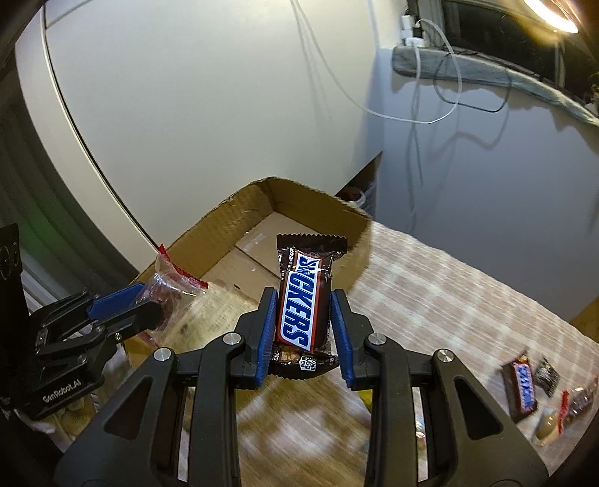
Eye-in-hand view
[request] Estimate the distance from the camera to pixel column 410, row 348. Tell me briefly.
[reply] Around 0.18 m.
[request] Is the distance from the camera to pixel column 304, row 309 greater than the distance to pixel column 445, row 97? True or false?
[reply] false
[request] Give me the range from the camera to pixel column 122, row 250. Tell me briefly.
[reply] It's roughly 0.22 m from the lens.
[request] Give me the range from the camera to pixel column 376, row 188. Tell me briefly.
[reply] Roughly 0.76 m.
[request] how far past pixel column 259, row 312 is pixel column 379, row 211, depth-wise
Tell me briefly.
[reply] Roughly 0.74 m farther from the camera.
[request] how far pixel column 122, row 250 from pixel column 259, row 312
Tell me briefly.
[reply] About 0.23 m.
[request] Distance of pixel column 304, row 309 relative to pixel column 445, row 97? Tell me briefly.
[reply] Roughly 0.58 m.
